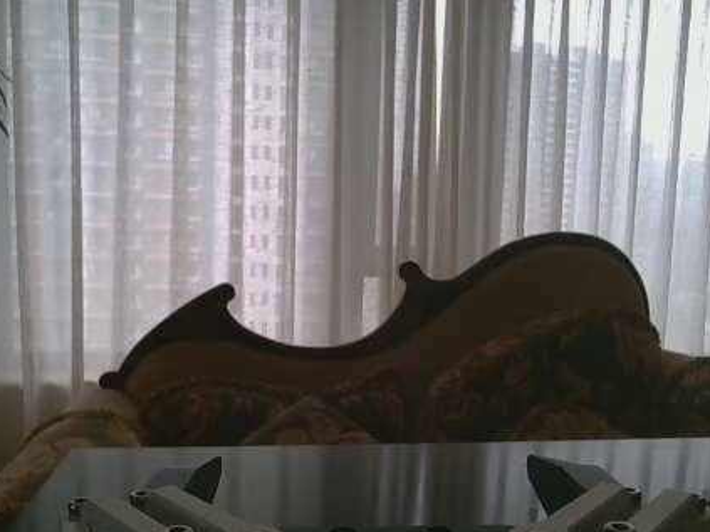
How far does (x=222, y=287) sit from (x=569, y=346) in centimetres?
97.9

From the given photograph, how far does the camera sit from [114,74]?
93.08 inches

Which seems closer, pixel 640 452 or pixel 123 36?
pixel 640 452

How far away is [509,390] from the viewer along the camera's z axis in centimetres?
175.1

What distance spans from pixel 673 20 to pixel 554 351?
1768mm

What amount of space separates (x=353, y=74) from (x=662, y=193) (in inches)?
54.41

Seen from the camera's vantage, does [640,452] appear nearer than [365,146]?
Yes

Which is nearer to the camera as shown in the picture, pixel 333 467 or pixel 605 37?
pixel 333 467

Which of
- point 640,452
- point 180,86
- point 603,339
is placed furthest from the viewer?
point 180,86

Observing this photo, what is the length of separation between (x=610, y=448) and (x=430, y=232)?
1913 mm

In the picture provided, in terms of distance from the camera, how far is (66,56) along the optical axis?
2.335m

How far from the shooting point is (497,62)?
2.677 m

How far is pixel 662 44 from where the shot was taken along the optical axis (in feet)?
9.185

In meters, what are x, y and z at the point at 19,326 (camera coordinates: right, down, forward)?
(-1.203, 0.216, 2.324)

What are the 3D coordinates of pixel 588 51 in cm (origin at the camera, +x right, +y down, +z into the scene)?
(93.7, -86.1, 274.6)

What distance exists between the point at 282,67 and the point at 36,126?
897mm

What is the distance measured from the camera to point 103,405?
1609mm

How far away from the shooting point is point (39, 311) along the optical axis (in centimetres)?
233.8

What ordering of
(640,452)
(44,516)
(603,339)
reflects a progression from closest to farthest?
(44,516), (640,452), (603,339)

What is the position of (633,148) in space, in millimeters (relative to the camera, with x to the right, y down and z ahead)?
(1147, -481, 2788)

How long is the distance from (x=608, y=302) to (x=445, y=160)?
0.904m

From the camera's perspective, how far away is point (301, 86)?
8.195 feet

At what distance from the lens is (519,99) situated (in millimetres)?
2699
